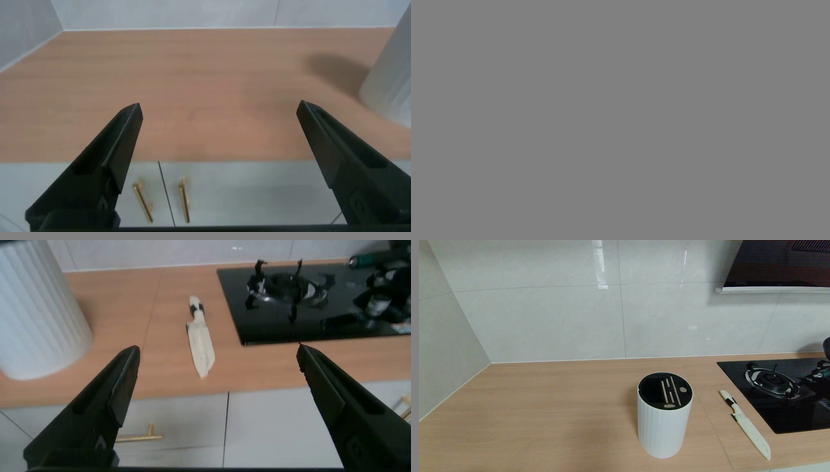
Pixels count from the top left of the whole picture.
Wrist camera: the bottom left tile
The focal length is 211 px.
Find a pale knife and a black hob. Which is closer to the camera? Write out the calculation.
Pale knife: pixel (199, 339), depth ≈ 42.9 cm
Black hob: pixel (308, 310), depth ≈ 51.3 cm
Depths: 42.9 < 51.3
Closer to the camera: pale knife
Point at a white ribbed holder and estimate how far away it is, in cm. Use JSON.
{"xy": [35, 310], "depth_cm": 32.9}
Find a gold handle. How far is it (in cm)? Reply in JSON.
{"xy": [133, 438], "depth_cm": 43.6}
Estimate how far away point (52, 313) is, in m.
0.352
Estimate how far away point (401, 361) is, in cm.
38.1
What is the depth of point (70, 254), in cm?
68.9
